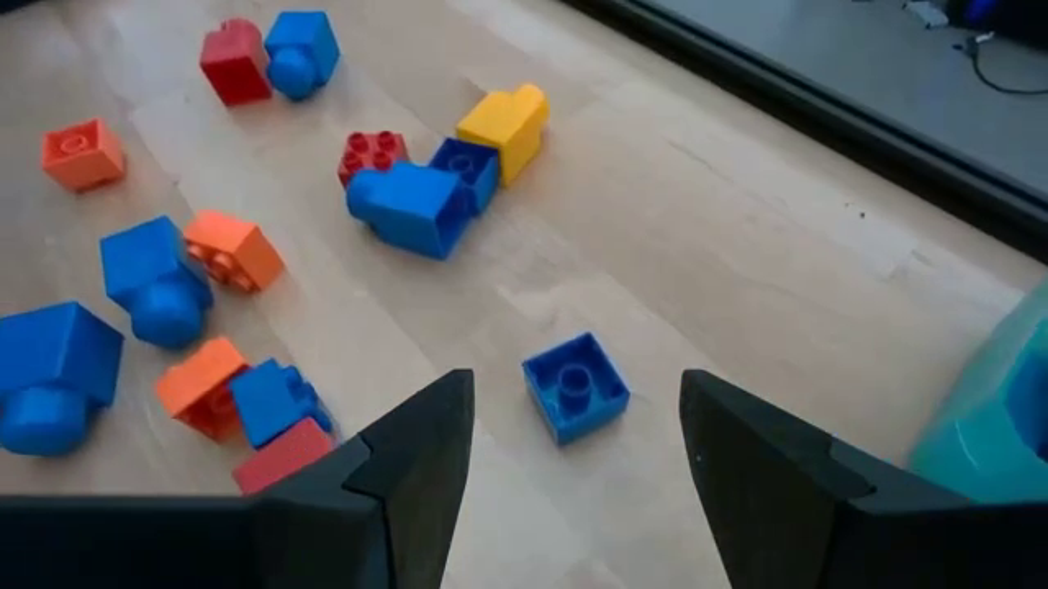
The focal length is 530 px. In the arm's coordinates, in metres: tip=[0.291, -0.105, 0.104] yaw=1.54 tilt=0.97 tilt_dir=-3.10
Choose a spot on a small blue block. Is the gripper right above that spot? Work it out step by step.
Small blue block: pixel (572, 385)
Where the gripper would land: (586, 515)
Error right in the image ~ -0.003 m
Error up in the image ~ 0.045 m
Image right, in the arm's axes = (cos(yaw), sin(yaw)) = (cos(1.54), sin(1.54)) = (0.031, 1.000)
Image up, in the arm's axes = (-sin(yaw), cos(yaw)) = (-1.000, 0.031)
Move = error right * image right + error up * image up = -0.003 * (0.031, 1.000) + 0.045 * (-1.000, 0.031) = (-0.045, -0.002) m
Goal = tip + move = (0.291, -0.105) + (-0.045, -0.002) = (0.246, -0.107) m
Length of the move = sqrt((-0.045)**2 + (-0.002)**2) = 0.045 m
Lined up (within 0.02 m)? 0.045 >= 0.02, so no
